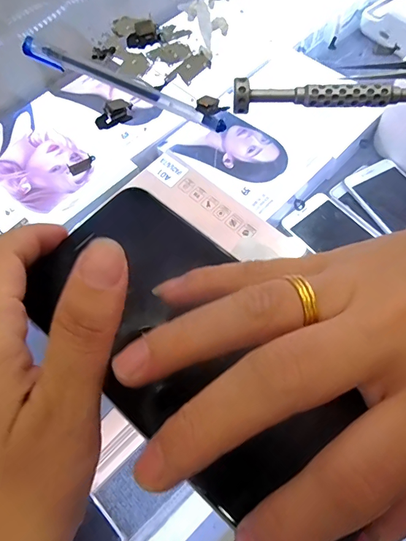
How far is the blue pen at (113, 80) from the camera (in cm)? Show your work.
Edges: (22, 44), (226, 126)
Physical size across the line of sight ≈ 13.1 cm
Size in pixels = sqrt((226 - 22)^2 + (126 - 44)^2) = 220 px
Focal length ≈ 390 px
Depth = focal length * physical size / size in pixels = 390 * 13.1 / 220 = 23.2 cm
